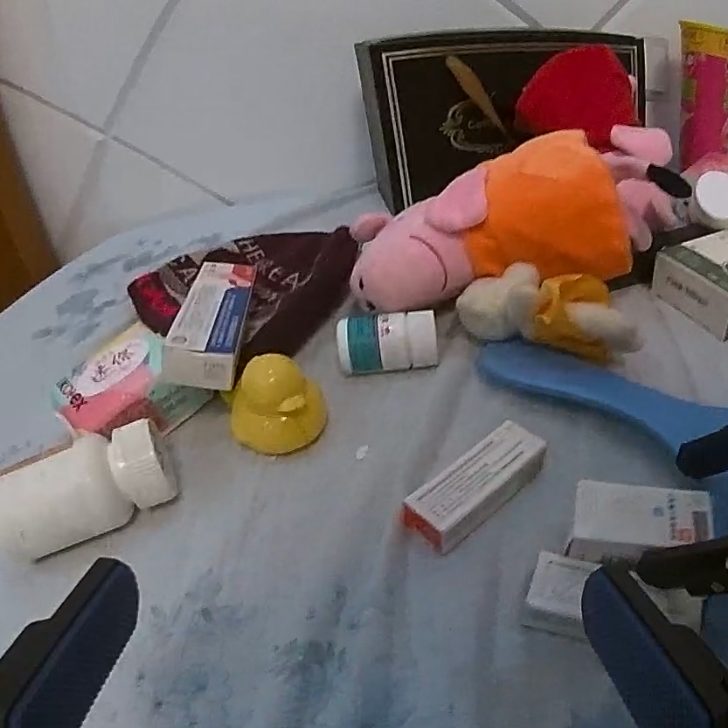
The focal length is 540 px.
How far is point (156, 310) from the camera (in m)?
0.396
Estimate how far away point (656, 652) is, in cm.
7.5
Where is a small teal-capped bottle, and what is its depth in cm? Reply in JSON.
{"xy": [387, 342], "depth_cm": 30.6}
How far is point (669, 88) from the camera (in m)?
0.492
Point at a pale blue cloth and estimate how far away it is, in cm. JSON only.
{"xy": [269, 694], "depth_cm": 18.7}
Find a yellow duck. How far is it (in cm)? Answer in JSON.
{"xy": [278, 405], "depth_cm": 26.7}
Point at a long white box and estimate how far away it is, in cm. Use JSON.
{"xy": [474, 488], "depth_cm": 22.9}
